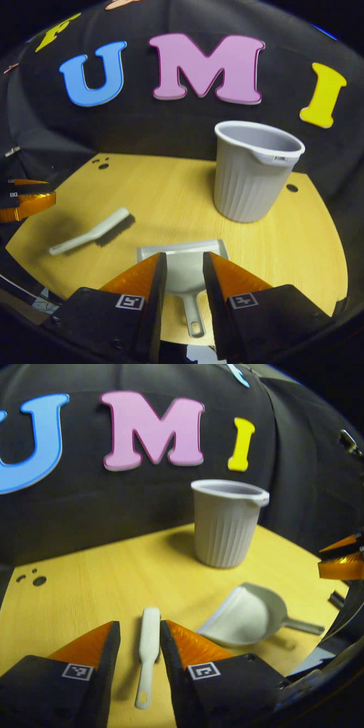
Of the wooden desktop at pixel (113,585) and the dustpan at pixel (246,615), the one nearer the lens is the dustpan.
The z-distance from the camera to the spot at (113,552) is fifty-five centimetres.
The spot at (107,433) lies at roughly thirty-five centimetres from the camera.
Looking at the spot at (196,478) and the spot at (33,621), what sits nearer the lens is the spot at (33,621).
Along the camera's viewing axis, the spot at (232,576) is forty-seven centimetres out.
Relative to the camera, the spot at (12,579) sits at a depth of thirty-six centimetres.
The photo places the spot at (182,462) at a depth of fifty-two centimetres.
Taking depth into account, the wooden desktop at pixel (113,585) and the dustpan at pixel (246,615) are thirty-four centimetres apart.
